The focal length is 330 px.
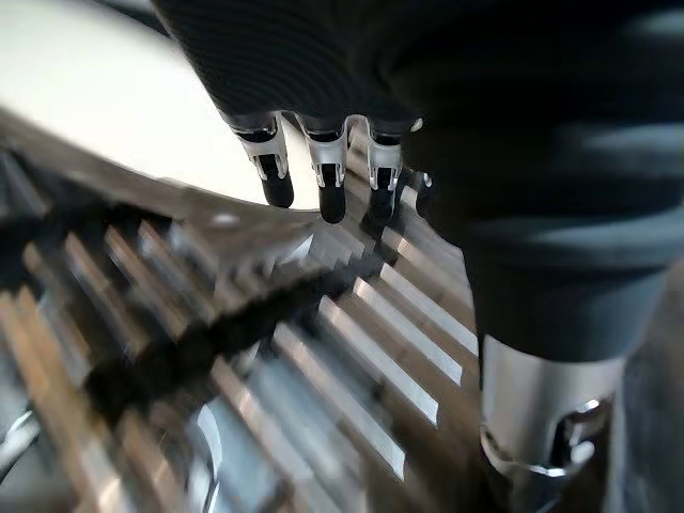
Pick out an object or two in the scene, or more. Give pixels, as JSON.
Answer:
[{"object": "plate", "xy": [106, 106]}]

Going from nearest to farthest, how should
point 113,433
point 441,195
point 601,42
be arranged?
1. point 601,42
2. point 441,195
3. point 113,433

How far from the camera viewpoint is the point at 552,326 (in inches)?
2.37

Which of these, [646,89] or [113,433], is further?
[113,433]

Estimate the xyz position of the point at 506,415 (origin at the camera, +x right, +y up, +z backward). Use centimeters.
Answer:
(3.5, -3.1, -7.6)

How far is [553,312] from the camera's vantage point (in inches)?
2.31

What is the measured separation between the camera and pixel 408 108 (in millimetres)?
64

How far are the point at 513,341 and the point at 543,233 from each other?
0.081 feet

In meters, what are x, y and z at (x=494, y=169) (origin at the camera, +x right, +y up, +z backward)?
(0.022, 0.016, -0.051)

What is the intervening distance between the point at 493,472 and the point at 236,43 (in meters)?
0.110

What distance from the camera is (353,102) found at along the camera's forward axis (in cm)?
7.2

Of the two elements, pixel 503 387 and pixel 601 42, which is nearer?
pixel 601 42

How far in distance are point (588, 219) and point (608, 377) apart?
0.034 meters

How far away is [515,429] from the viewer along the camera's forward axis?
7.5 cm

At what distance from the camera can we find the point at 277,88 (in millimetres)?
71

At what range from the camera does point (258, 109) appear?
0.262 ft

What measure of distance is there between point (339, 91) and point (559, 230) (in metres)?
0.050

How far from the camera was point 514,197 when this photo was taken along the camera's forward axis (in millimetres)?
52
